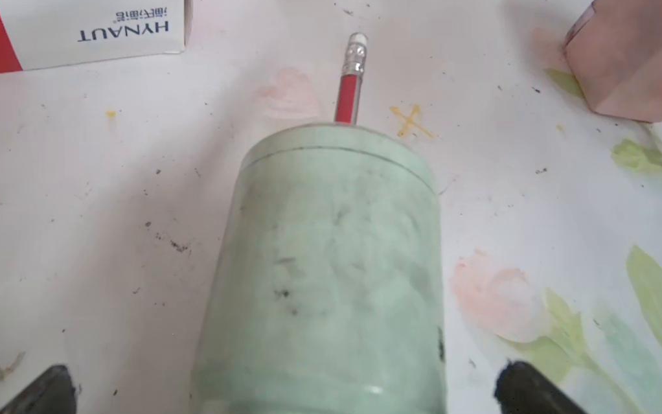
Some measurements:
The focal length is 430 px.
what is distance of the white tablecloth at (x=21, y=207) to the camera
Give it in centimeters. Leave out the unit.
16.0
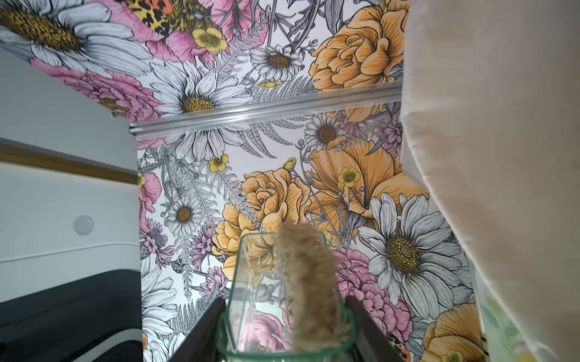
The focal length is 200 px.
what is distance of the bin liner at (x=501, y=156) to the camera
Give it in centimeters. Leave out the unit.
14.3
